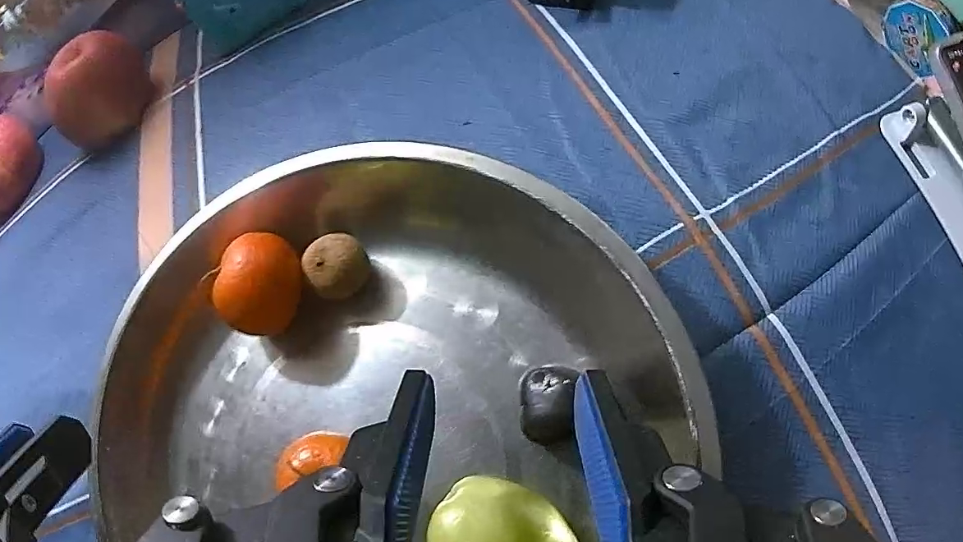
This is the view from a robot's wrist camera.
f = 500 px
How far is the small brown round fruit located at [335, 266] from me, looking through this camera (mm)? The depth is 177mm.
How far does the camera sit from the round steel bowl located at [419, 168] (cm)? The camera is 18.0cm from the round steel bowl located at [419, 168].
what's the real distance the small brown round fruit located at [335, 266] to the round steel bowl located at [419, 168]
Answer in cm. About 4.7cm, straight-line.
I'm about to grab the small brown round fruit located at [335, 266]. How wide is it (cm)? Looks like 2.5cm.
